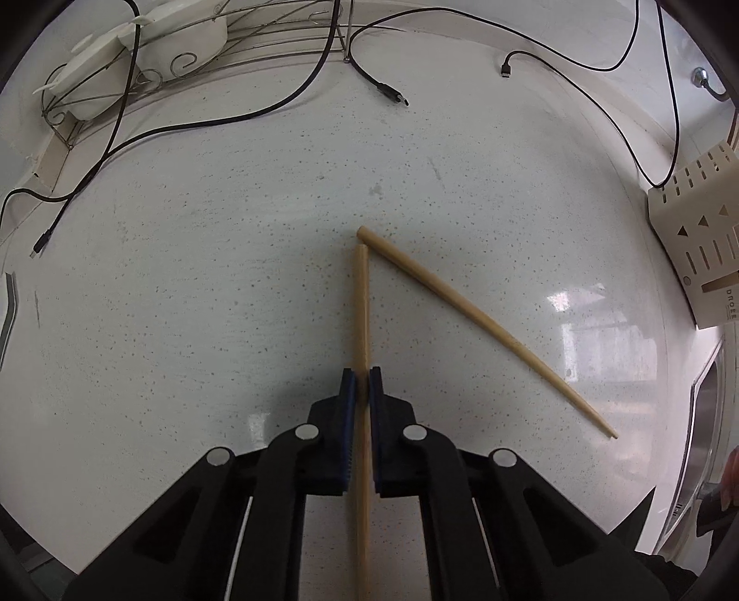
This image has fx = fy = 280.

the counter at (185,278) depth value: 0.130 meters.
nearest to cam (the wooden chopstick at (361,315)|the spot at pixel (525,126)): The wooden chopstick at (361,315).
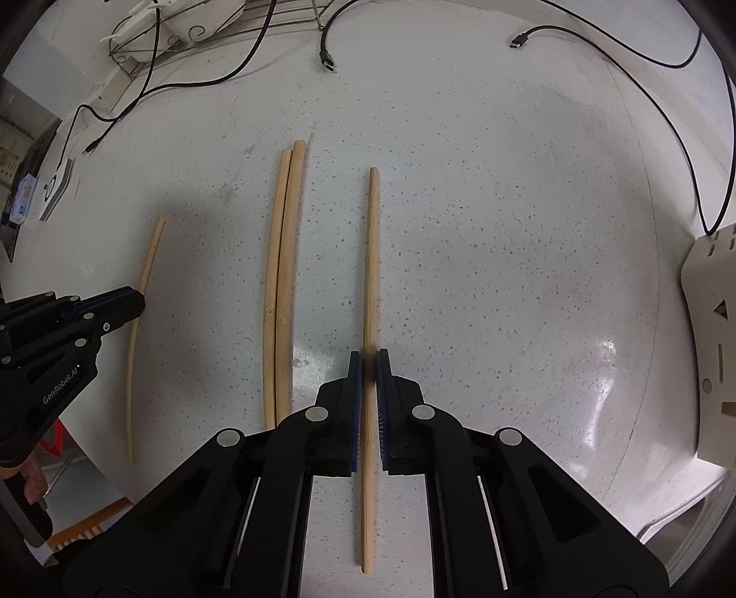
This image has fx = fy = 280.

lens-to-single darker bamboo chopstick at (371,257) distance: 0.137 meters.
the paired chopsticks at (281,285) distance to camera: 0.137 meters.
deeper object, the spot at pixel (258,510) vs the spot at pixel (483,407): The spot at pixel (483,407).
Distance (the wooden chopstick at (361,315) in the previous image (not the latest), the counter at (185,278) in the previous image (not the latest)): 0.098 meters.
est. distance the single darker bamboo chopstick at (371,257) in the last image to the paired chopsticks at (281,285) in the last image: 0.047 meters.
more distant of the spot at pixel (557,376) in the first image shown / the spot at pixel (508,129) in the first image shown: The spot at pixel (508,129) in the first image shown.
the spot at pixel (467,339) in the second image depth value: 0.128 meters.
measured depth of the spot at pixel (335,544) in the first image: 0.114 meters.
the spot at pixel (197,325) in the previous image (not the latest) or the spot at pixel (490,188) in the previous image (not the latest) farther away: The spot at pixel (490,188) in the previous image (not the latest).
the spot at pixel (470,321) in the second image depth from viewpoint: 0.129 meters.
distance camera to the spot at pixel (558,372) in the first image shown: 0.145 meters.
